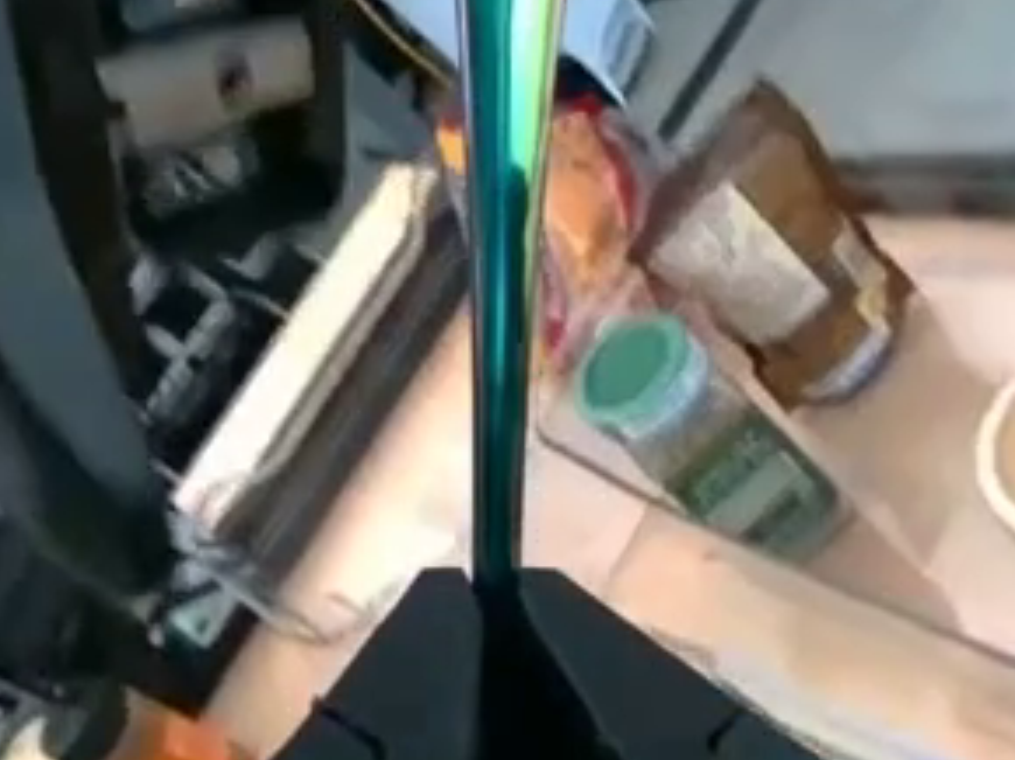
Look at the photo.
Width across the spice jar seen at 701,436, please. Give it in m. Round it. Roughly 0.04 m.
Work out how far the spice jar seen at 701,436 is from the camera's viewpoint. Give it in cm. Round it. Roughly 38 cm.
